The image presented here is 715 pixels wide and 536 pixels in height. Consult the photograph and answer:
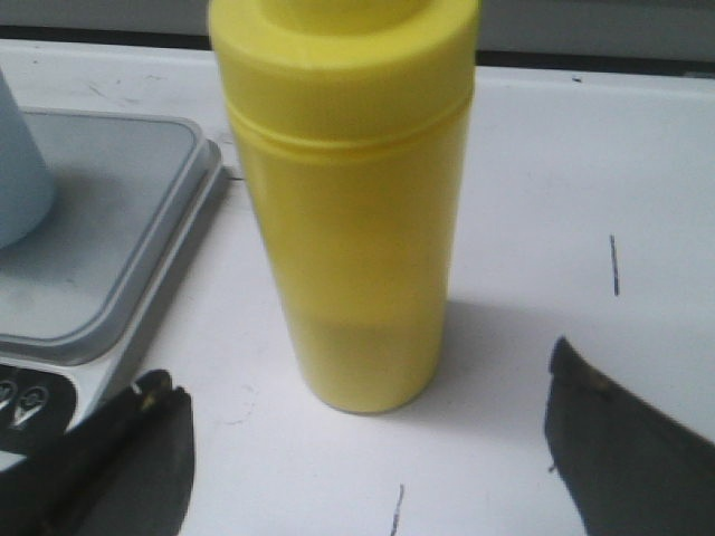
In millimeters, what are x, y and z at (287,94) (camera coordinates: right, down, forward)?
(-14, -33, 113)

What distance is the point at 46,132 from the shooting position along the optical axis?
30.6 centimetres

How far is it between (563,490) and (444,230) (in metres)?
0.12

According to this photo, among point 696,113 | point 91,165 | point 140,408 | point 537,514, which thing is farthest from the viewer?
point 696,113

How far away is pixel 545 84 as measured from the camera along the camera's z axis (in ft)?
1.21

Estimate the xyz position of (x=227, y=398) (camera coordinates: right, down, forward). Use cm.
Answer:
(-5.4, 6.1, 23.6)

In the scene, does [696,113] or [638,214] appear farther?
[696,113]

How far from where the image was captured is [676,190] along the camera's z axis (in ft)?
0.98

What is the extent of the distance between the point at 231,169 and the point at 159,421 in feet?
0.86

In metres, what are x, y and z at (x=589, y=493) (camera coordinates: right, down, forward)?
(0.038, 0.038, 0.090)

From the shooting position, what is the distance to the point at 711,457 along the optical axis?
6.9 cm

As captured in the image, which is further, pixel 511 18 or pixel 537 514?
pixel 511 18

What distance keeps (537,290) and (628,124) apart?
145 millimetres

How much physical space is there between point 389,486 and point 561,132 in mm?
235

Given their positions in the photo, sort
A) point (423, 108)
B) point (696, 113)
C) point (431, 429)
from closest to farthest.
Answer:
point (423, 108) < point (431, 429) < point (696, 113)

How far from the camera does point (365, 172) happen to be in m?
0.13

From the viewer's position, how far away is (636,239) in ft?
0.92

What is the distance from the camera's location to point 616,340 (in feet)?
0.80

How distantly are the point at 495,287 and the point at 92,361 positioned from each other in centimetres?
18.2

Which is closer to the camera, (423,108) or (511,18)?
(423,108)

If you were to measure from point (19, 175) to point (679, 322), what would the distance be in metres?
0.30

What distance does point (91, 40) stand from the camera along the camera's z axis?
0.45m

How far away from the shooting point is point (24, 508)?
6.0 centimetres
